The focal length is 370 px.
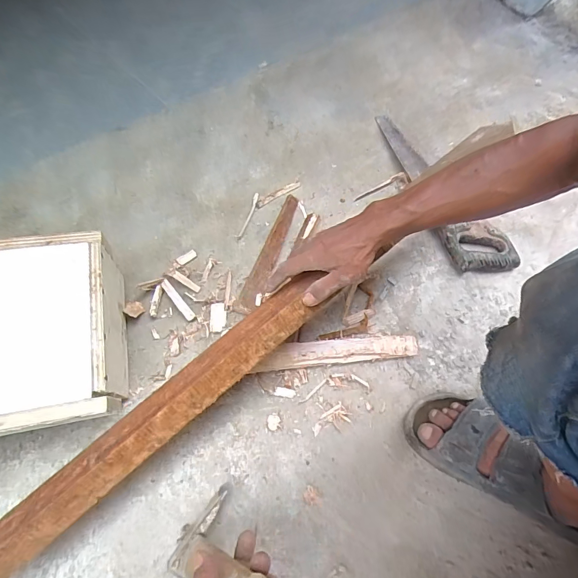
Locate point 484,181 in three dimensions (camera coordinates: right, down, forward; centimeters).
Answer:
(20.4, -11.3, 38.9)

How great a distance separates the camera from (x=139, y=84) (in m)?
0.80

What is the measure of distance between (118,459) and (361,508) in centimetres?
30.7

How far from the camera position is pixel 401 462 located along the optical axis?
51.6 centimetres

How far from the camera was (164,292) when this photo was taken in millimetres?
636

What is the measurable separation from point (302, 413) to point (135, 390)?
254 mm

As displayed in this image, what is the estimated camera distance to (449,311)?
0.64m

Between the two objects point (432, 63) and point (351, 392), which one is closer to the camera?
point (351, 392)

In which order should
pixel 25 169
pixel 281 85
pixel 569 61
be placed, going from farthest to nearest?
pixel 569 61, pixel 281 85, pixel 25 169

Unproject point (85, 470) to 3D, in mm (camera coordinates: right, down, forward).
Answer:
(-216, 192, 395)

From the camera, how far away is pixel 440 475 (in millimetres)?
503

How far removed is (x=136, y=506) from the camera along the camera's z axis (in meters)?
0.48

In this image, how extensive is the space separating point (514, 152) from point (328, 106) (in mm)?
570

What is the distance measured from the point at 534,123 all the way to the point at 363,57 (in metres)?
0.47

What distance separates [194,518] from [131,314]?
30.9 centimetres

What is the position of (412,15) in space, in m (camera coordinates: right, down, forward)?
(0.350, -0.778, 1.059)

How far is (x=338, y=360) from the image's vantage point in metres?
0.57

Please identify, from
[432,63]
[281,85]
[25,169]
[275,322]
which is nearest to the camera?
[275,322]

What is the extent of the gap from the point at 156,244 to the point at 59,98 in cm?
43.3

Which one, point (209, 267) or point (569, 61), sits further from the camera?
point (569, 61)

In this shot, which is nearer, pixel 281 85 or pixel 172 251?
pixel 172 251

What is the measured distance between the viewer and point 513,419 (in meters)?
0.28

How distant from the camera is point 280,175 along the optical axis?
0.76 metres
